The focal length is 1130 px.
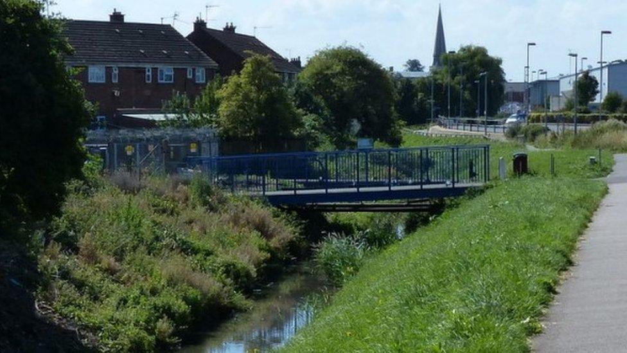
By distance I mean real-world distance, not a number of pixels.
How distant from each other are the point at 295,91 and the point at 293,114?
33.1 ft

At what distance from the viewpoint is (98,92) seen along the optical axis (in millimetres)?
59531

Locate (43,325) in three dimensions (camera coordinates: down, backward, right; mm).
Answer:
(2665, -20344, -4851)

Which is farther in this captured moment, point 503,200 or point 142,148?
point 142,148

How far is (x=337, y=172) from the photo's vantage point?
38.6 metres

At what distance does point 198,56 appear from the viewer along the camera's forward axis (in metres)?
66.9

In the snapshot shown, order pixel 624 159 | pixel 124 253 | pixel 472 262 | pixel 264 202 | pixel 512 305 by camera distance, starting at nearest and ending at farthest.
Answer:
pixel 512 305 → pixel 472 262 → pixel 124 253 → pixel 264 202 → pixel 624 159

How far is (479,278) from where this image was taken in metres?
14.4

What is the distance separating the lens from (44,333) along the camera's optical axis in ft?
65.4

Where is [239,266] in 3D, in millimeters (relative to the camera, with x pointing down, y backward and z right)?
(2413, -30391, -1991)

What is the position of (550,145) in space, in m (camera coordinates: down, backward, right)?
(-1.70, -62.59, 13.08)

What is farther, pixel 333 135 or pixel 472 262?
pixel 333 135

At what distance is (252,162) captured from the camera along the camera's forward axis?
39.0 m

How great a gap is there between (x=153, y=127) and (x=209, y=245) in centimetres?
2349

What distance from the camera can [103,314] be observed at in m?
22.3

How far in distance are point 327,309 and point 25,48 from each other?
24.8 ft

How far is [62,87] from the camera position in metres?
21.7

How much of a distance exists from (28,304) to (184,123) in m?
31.7

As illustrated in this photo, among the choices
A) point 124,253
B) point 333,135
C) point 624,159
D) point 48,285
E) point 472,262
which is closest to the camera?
point 472,262

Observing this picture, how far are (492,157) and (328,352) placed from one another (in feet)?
127

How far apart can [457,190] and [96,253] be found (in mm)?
14719

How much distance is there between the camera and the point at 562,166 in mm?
44125
